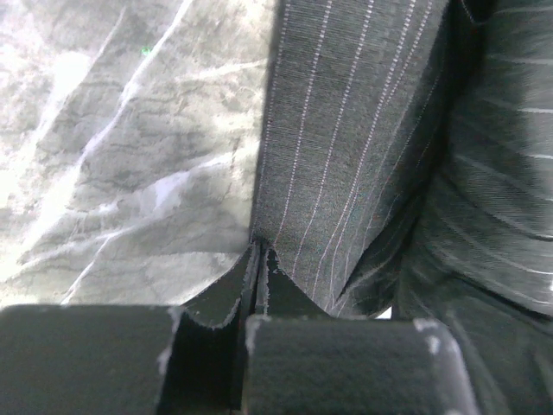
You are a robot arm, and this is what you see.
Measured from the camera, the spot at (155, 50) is 8.7 cm away.
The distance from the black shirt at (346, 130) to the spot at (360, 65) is 2.3 cm.
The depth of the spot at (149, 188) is 10.8 cm.
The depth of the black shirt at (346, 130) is 12.5 cm.
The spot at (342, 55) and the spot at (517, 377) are 11.8 cm apart.
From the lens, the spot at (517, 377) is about 10.8 cm away.
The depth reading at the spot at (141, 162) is 10.2 cm.
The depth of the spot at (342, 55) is 10.8 cm.
